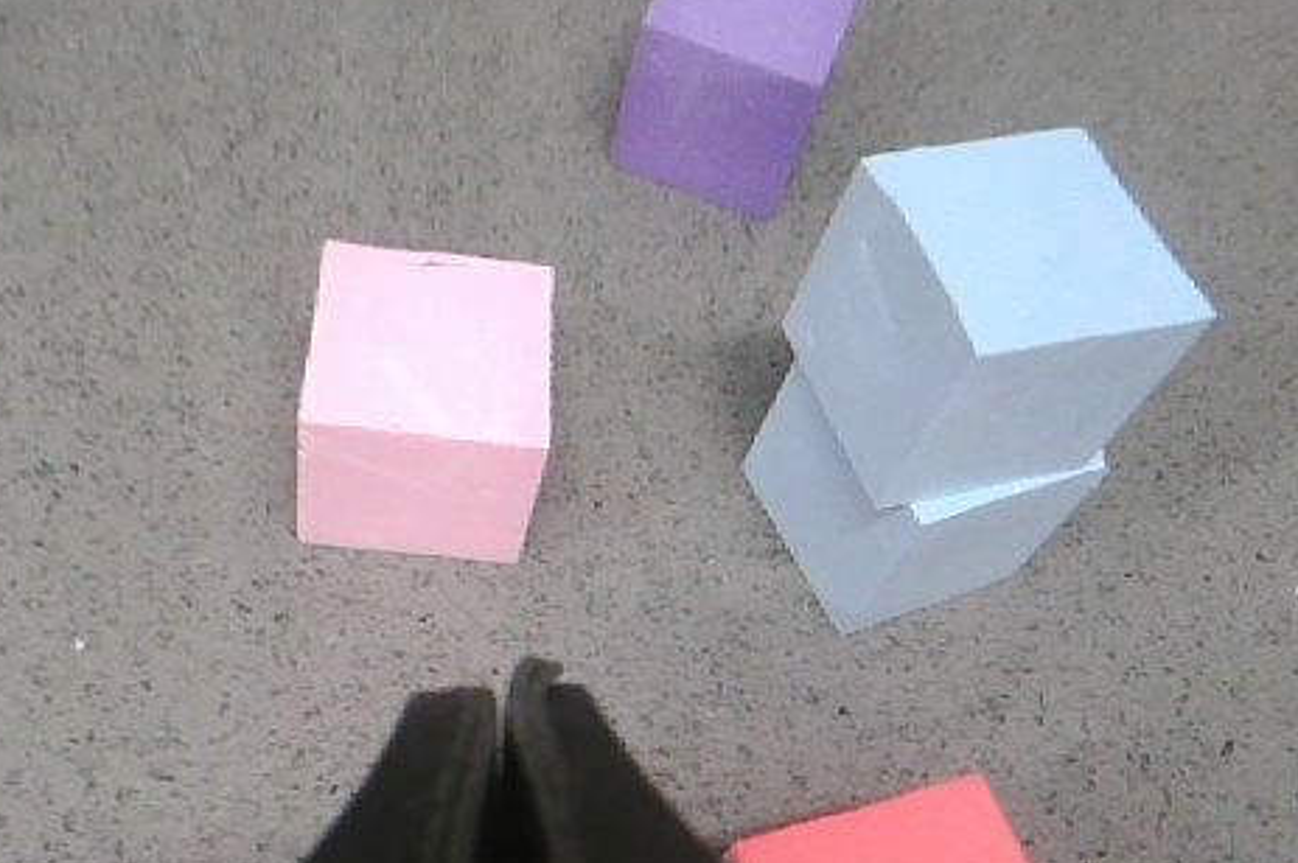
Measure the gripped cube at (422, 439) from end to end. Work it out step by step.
True size ≈ 8.0 cm
Edges: (410, 551), (443, 255)
Size in pixels = √((443 - 410)² + (551 - 255)²) = 298 px
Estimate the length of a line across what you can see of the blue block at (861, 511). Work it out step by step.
True size ≈ 7.8 cm
Edges: (749, 479), (1024, 557)
Size in pixels = √((1024 - 749)² + (557 - 479)²) = 286 px
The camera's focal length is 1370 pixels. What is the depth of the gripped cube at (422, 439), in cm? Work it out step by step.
Distance = focal length × true size / size in pixels = 1370 × 8.0 / 298 = 36.8 cm
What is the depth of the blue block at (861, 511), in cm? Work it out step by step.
Distance = focal length × true size / size in pixels = 1370 × 7.8 / 286 = 37.4 cm
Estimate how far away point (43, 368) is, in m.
0.40
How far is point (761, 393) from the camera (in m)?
0.43
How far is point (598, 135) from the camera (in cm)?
48.4
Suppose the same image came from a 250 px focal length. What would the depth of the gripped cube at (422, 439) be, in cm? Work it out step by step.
Distance = focal length × true size / size in pixels = 250 × 8.0 / 298 = 6.7 cm
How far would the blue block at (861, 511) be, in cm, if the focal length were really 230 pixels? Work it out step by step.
Distance = focal length × true size / size in pixels = 230 × 7.8 / 286 = 6.3 cm
